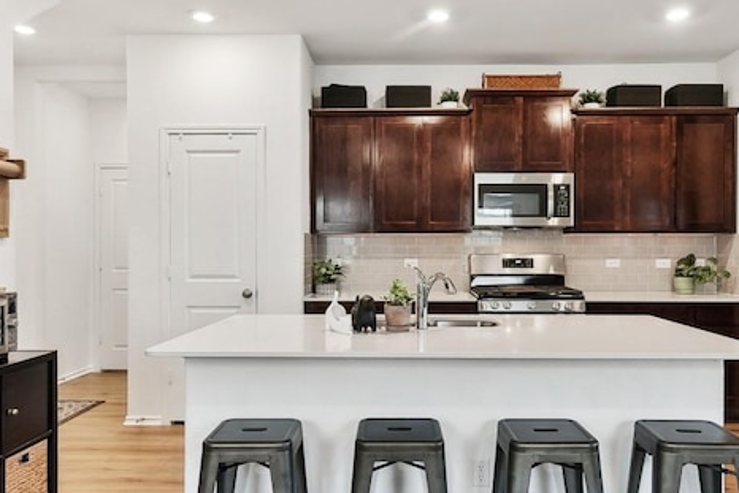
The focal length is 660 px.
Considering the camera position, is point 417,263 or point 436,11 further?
point 417,263

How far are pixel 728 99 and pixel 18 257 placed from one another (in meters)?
6.06

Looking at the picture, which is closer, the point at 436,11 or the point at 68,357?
the point at 436,11

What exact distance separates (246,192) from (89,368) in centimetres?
317

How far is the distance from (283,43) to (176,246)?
1.61m

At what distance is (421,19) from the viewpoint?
4.33 meters

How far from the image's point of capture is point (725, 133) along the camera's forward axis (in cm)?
491

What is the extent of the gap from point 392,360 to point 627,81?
3.80 m

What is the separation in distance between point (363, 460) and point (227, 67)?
3340 mm

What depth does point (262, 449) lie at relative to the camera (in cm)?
222

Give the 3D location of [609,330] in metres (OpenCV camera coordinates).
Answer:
(1.06, 0.37, 2.84)

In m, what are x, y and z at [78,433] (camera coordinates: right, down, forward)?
(-1.96, 1.27, 4.62)

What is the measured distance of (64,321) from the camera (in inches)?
252

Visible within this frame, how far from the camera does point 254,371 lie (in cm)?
263

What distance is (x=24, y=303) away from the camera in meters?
5.96

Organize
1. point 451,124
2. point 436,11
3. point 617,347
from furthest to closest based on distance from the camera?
point 451,124 → point 436,11 → point 617,347

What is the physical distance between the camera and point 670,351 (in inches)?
89.7

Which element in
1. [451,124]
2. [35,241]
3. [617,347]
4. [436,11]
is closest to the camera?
[617,347]

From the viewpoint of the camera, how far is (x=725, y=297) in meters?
4.71

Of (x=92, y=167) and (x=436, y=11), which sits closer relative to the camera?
(x=436, y=11)

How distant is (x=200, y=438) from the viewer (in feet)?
8.64

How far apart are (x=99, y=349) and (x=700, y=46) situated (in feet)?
20.0

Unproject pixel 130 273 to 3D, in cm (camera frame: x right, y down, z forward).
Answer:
(-167, 19, 478)
